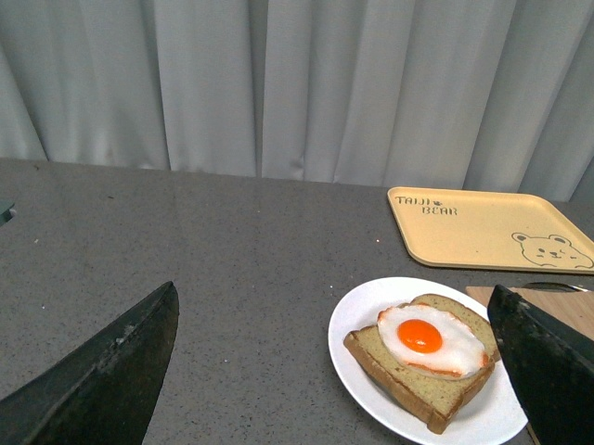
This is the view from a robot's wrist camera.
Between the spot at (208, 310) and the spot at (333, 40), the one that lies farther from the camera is the spot at (333, 40).
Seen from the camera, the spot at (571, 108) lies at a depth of 65.2 centimeters.
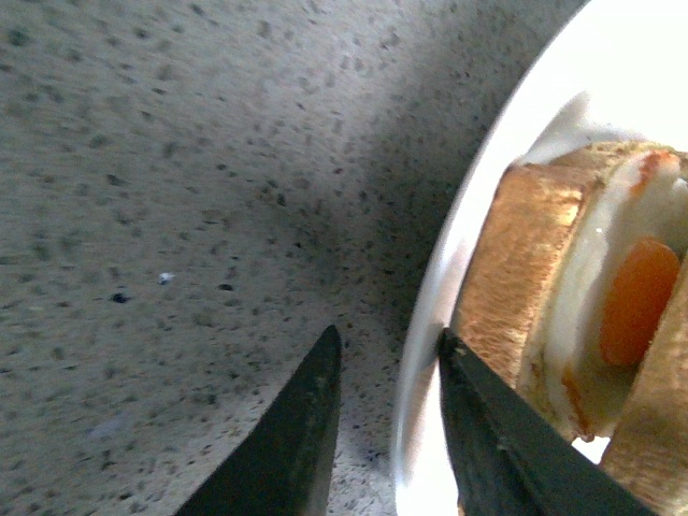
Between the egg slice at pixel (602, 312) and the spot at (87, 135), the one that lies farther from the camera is the egg slice at pixel (602, 312).
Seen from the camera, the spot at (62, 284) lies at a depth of 6.8 centimeters.
